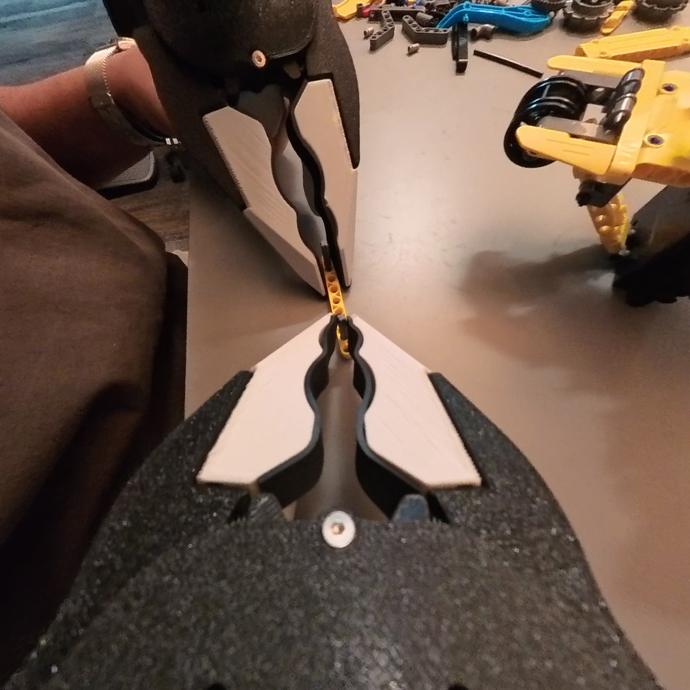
So how far away from us is the surface at 68,148 in this picture? A rough figure will do. Tell me briefly.
24 cm.

What distance is the surface at 182,457 from the camera at? A rough figure will do. Answer in a sentence.
Its depth is about 7 cm.

Judging by depth only, is the surface at 378,421 nearer to the viewer than the surface at 615,593?
yes

Does the surface at 636,85 fall at a range of less than 5 cm from the camera?
no

Could you work out the distance between the surface at 378,421 and the surface at 20,483? A rough figure will do. Answer in a sentence.
They're about 15 cm apart.

In this image, is the surface at 20,483 over 9 cm away from the camera?
yes

Please determine how far apart the surface at 182,457 and the surface at 31,460 are. A rough figure will do. Answer in a sentence.
It's about 11 cm.

